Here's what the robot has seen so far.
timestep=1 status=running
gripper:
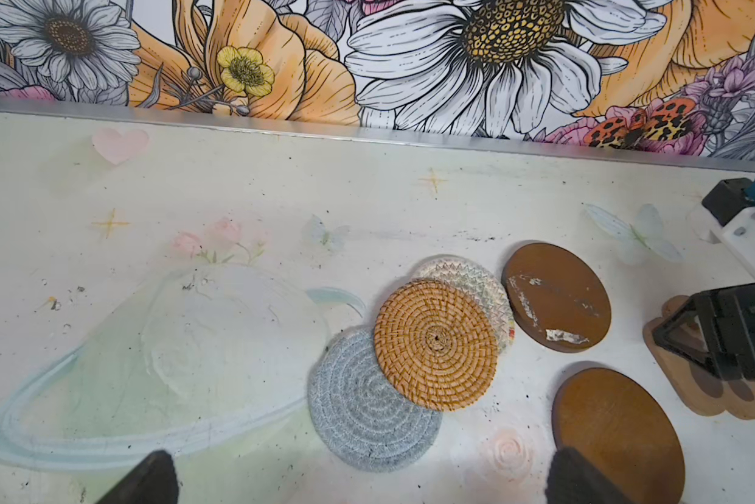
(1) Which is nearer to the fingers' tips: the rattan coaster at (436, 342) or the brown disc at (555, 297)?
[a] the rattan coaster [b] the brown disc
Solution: a
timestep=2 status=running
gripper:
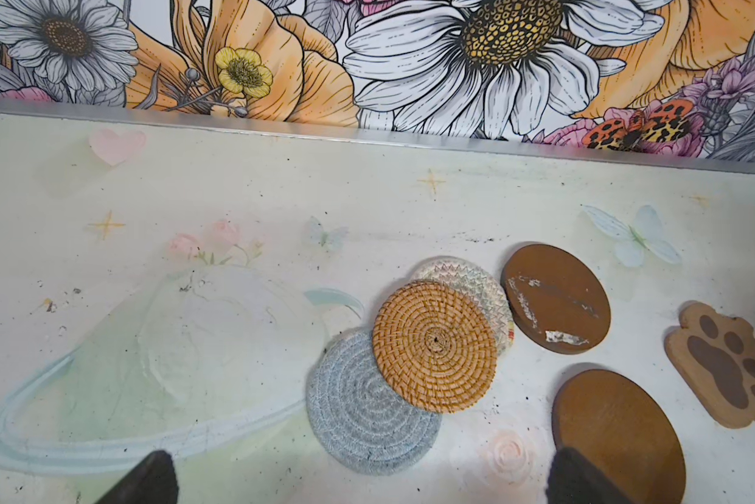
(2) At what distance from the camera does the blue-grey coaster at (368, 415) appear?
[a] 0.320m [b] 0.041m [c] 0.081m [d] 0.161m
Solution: a
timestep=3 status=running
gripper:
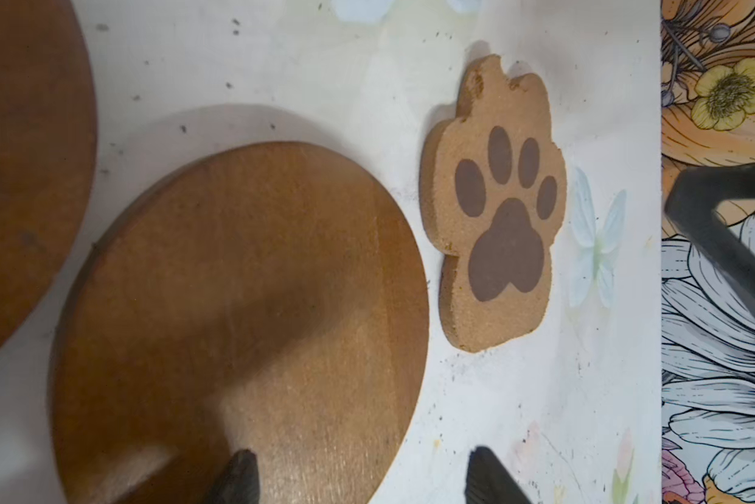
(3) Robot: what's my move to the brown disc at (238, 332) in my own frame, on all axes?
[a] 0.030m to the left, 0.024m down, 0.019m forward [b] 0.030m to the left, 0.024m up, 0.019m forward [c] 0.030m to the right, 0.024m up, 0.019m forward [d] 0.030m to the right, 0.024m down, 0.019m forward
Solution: b
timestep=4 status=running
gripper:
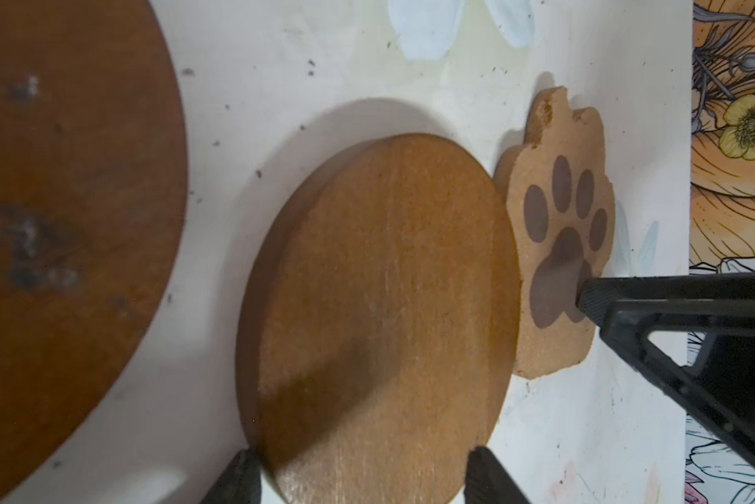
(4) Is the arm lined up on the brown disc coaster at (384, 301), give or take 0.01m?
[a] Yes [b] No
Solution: b
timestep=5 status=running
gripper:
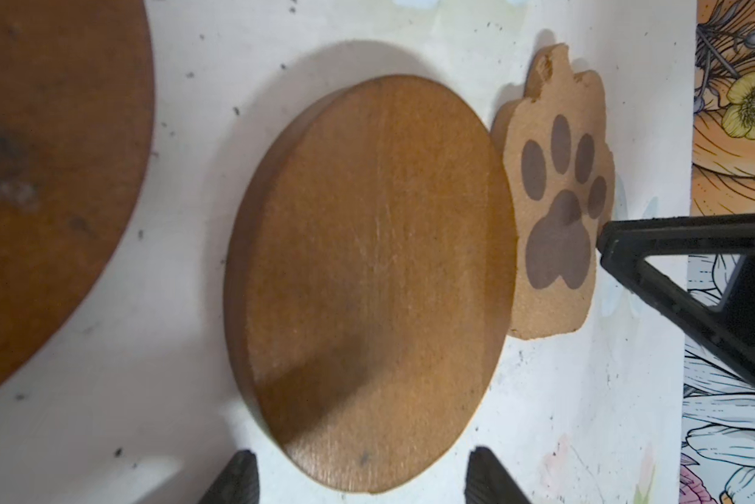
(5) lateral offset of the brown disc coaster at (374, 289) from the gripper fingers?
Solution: 0.004m to the right.
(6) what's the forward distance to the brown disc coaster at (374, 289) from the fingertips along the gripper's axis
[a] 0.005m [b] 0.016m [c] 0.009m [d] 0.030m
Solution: d
